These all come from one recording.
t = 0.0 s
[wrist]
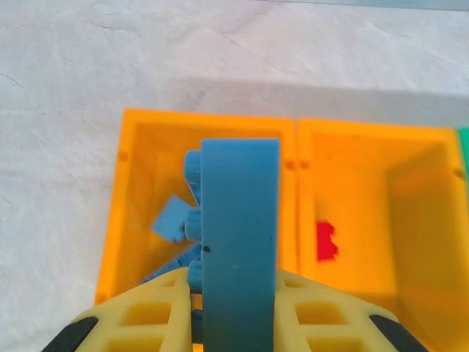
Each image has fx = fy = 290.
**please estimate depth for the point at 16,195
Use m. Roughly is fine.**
0.25 m

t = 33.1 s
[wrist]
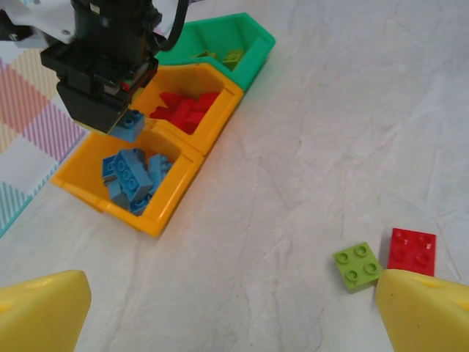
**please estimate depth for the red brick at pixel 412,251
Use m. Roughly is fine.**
0.23 m

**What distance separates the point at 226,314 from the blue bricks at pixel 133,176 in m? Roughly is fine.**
0.20 m

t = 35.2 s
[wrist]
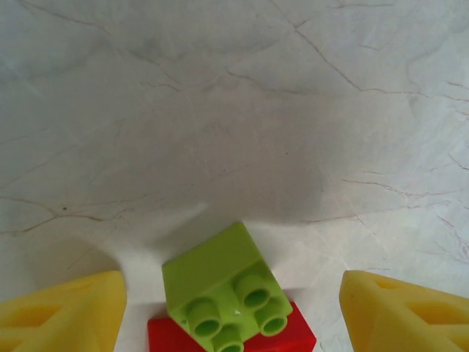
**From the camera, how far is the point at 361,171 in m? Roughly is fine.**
0.11 m

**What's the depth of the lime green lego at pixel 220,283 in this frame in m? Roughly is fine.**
0.08 m

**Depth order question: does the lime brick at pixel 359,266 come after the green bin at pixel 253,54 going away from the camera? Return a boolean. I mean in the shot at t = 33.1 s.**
False

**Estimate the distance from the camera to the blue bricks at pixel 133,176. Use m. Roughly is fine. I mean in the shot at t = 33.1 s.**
0.37 m

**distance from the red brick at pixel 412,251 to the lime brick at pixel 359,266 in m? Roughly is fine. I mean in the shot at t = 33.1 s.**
0.04 m

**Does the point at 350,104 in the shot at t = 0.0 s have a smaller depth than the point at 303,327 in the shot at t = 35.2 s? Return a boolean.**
False

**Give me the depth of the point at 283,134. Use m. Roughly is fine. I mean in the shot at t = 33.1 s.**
0.38 m

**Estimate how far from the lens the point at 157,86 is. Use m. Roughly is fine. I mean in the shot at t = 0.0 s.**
0.29 m

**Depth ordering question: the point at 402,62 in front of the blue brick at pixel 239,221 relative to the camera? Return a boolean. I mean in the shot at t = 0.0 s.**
False

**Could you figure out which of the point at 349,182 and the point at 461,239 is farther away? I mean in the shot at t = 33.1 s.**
The point at 349,182

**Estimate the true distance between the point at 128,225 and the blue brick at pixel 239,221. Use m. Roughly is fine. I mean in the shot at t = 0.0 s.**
0.14 m

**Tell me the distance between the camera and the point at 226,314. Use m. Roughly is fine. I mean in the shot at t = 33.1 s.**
0.28 m

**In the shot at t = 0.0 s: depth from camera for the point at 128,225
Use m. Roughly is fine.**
0.19 m

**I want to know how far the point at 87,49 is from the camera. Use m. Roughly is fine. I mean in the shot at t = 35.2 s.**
0.06 m

